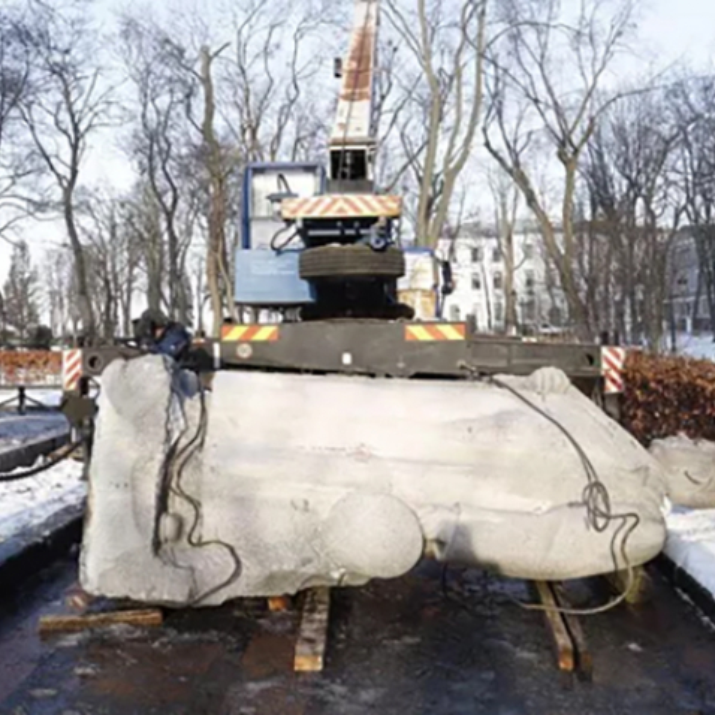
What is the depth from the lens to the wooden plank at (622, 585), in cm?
539.1
